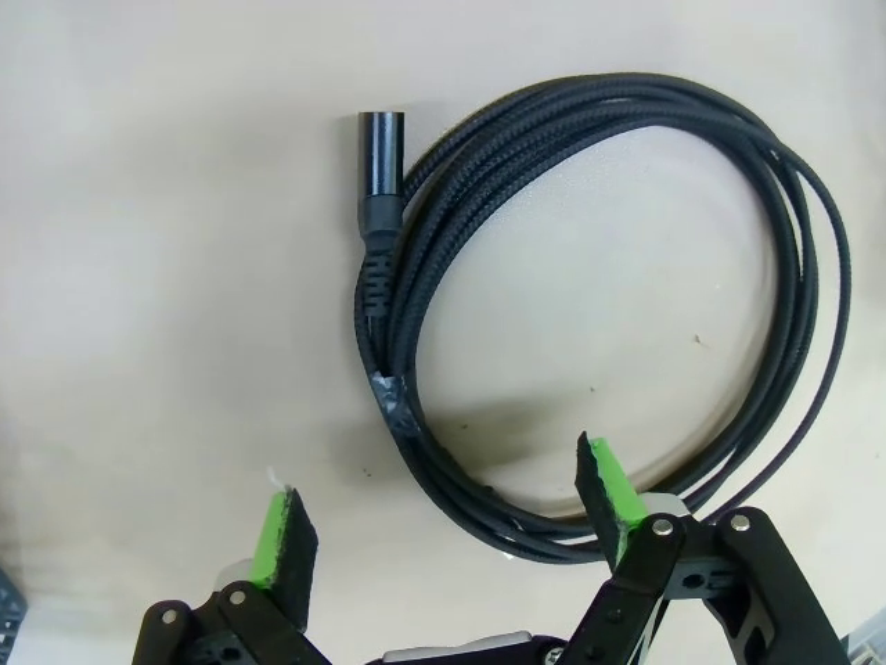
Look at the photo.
The estimate for the length of the small connector at <380, 214> is 0.054 m.
Width-wise, the small connector at <380, 214> comes in at 0.011 m.
The camera is separated from the small connector at <380, 214> by 0.125 m.
